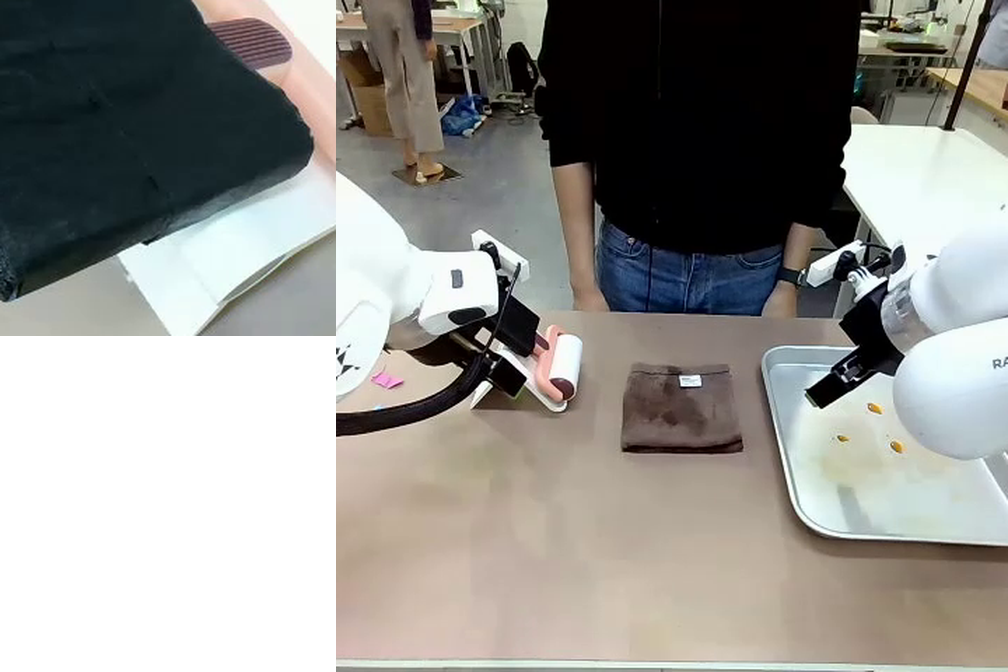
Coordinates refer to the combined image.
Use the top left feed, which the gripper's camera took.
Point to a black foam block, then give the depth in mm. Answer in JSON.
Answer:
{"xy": [89, 125], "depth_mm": 126}

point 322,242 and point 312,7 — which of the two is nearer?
point 312,7

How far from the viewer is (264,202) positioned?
173mm

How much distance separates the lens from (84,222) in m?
0.113

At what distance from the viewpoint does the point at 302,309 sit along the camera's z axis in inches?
9.10

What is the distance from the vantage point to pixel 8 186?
0.111 metres

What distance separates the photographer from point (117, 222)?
11.7 centimetres

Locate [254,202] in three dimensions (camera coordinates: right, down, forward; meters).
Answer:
(0.026, 0.010, 0.176)

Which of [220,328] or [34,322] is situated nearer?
[220,328]

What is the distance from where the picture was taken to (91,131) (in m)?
0.125

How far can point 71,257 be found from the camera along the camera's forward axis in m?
0.112

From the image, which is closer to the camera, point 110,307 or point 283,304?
point 283,304

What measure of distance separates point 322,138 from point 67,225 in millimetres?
99

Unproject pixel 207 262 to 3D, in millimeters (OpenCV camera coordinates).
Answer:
(14, 34, 208)

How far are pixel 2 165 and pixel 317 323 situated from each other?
6.36 inches

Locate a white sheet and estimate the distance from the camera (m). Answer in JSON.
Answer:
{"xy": [242, 248], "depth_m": 0.198}

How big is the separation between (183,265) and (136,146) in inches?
4.21

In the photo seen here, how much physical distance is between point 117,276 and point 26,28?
14.9 cm

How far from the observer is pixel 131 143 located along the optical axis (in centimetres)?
12.8
